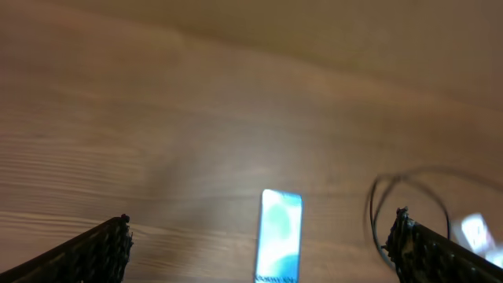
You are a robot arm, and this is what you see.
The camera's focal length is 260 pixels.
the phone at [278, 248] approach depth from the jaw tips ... 10 inches
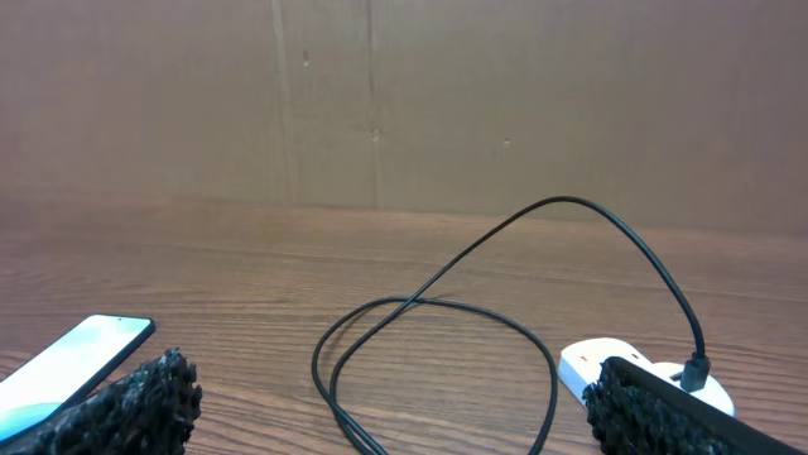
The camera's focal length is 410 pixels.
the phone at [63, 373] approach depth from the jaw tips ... 7 inches
